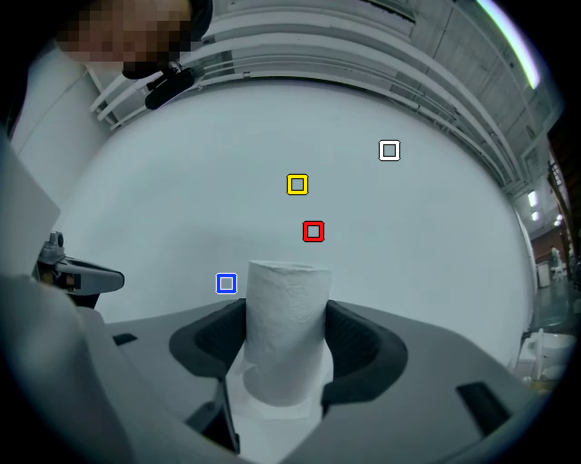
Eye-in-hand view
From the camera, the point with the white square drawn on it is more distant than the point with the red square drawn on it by 13.5 centimetres.
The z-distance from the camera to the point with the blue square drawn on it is 22.1 centimetres.
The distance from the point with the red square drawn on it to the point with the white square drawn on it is 46.5 centimetres.
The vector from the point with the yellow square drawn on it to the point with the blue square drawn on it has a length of 25.3 centimetres.
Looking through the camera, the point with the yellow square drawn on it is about 30.5 centimetres away.
